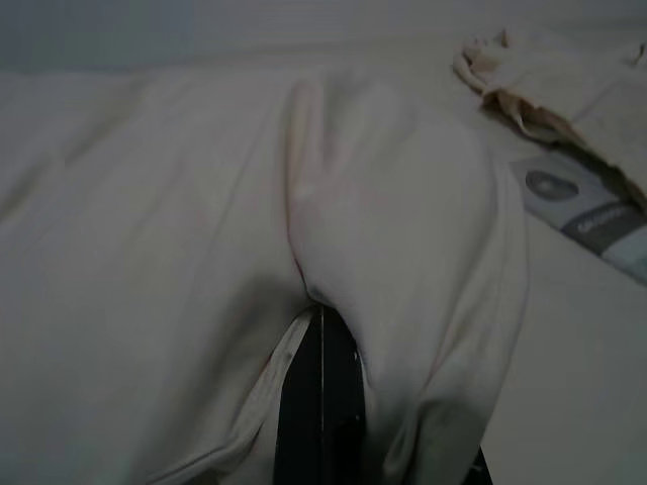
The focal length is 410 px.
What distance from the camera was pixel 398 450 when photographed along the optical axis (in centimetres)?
6.9

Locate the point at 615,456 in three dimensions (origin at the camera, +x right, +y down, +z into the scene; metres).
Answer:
(0.147, 0.112, 0.207)

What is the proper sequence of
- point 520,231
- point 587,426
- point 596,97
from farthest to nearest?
point 596,97 > point 587,426 > point 520,231

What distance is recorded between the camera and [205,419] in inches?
3.23

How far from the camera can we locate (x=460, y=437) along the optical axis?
2.80 inches

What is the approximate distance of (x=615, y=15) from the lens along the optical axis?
2.679 ft

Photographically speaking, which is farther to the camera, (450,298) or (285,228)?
(285,228)

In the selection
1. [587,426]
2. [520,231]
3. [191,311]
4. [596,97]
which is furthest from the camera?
[596,97]

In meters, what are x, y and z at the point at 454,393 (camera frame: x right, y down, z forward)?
(0.024, 0.028, 0.074)

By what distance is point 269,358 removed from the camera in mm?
94

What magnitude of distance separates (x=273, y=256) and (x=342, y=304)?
0.025 meters

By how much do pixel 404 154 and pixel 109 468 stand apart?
110mm

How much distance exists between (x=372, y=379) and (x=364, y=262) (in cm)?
2.6

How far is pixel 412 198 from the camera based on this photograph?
11.1 centimetres

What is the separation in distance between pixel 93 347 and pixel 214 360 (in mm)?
27

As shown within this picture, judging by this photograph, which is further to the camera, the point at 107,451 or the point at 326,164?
the point at 326,164

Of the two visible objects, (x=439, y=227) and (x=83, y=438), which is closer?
(x=83, y=438)

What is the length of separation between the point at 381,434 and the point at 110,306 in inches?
2.59

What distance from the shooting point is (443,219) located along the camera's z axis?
105 mm

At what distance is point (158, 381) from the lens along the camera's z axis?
8.1 centimetres

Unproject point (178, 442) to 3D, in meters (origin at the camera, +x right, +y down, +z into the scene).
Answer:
(-0.028, 0.040, 0.079)

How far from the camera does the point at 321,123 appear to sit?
13.4cm

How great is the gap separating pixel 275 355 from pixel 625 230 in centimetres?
35.8
